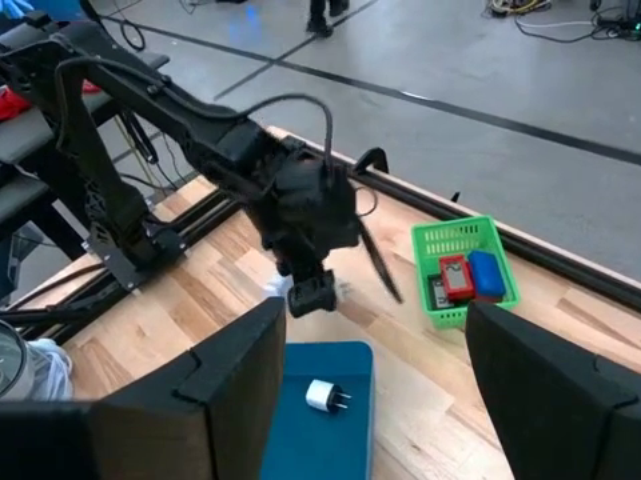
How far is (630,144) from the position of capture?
1.958 meters

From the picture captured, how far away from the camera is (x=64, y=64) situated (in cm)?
45.2

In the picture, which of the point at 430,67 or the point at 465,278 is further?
the point at 430,67

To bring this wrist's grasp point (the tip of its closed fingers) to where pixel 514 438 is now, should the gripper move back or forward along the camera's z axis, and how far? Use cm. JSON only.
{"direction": "back", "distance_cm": 2.7}

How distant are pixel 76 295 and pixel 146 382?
0.809 m

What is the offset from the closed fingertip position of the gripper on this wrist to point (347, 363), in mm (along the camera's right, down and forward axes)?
(20, 133, 424)

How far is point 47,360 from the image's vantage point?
2.055 feet

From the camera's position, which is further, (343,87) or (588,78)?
(343,87)

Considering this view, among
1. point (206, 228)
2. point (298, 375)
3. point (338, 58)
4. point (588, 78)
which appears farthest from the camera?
point (338, 58)

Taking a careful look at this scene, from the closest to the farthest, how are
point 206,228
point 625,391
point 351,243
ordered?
point 625,391, point 351,243, point 206,228

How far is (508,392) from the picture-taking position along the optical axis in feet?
0.275

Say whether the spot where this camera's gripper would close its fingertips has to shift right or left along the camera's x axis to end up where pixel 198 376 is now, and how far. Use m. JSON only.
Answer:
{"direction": "left", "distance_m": 0.033}

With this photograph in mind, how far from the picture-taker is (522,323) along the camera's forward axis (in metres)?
0.088

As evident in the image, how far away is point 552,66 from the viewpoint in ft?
8.424

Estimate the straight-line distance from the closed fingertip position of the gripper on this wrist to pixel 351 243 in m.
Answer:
0.396

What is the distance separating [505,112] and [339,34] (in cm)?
182.1

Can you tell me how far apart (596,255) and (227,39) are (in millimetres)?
3624

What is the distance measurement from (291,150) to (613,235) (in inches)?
64.95

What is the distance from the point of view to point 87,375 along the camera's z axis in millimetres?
659

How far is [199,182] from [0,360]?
47.8 centimetres

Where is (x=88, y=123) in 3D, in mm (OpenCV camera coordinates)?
(-296, -150, 564)

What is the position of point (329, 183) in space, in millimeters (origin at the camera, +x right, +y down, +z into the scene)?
(9, -57, 440)

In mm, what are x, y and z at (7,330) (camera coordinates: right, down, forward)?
(-385, 111, 543)

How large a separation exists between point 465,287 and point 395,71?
271.6 centimetres

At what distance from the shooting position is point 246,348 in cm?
7.7

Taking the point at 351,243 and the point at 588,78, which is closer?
the point at 351,243

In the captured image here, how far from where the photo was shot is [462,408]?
490 millimetres
